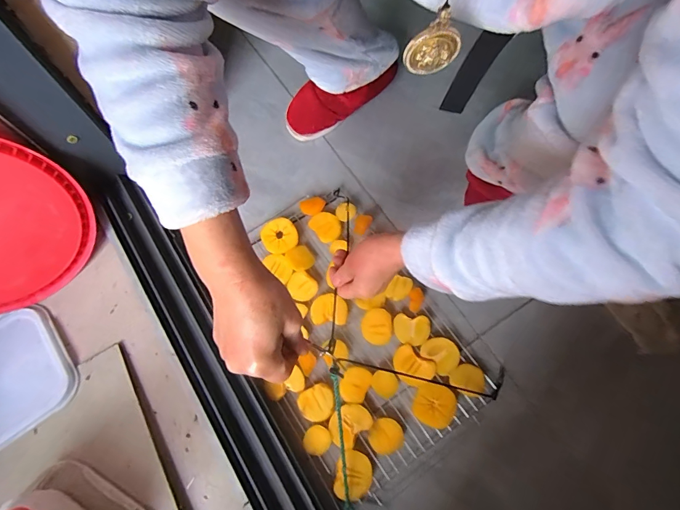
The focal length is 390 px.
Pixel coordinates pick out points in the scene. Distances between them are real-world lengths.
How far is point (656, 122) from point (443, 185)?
51.1cm

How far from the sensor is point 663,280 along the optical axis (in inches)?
9.14

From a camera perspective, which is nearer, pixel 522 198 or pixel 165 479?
pixel 522 198

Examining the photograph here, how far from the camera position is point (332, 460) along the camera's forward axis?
0.567 meters

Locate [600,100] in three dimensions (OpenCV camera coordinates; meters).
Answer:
(0.201, -0.120, 0.311)

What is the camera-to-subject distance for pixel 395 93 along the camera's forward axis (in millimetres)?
800

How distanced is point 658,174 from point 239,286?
0.871 feet

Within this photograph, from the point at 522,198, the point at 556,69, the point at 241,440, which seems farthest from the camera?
the point at 241,440

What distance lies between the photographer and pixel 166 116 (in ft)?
0.875

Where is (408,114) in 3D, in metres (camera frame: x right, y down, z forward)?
(0.134, -0.282, 0.783)

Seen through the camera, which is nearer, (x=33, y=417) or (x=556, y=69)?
(x=556, y=69)

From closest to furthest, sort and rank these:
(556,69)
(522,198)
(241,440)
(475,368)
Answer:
(522,198) < (556,69) < (241,440) < (475,368)

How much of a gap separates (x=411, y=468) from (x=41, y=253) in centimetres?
67.2

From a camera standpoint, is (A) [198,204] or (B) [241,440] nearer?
(A) [198,204]

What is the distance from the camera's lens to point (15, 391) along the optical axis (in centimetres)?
58.1

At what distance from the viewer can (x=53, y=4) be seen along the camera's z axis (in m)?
0.244

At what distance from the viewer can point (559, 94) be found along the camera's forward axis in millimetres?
363

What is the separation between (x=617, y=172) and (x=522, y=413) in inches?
18.30

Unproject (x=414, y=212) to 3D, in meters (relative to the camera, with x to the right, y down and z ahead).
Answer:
(0.131, -0.075, 0.695)

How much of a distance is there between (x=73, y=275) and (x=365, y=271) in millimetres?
549

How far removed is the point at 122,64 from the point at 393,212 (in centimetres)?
51.5

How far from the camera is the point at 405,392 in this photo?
59.5 centimetres

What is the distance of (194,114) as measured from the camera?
27.8cm
